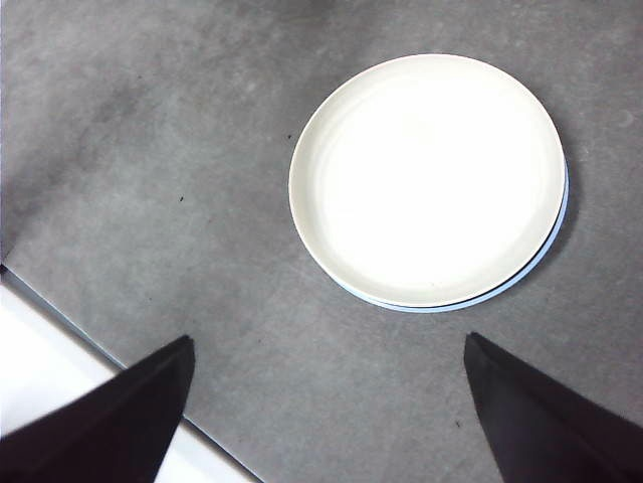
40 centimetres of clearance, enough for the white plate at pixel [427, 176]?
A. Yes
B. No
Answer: A
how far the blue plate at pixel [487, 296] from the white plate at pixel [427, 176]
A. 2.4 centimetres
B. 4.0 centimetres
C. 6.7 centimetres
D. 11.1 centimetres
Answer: D
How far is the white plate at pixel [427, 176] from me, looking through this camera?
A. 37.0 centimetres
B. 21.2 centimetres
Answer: A
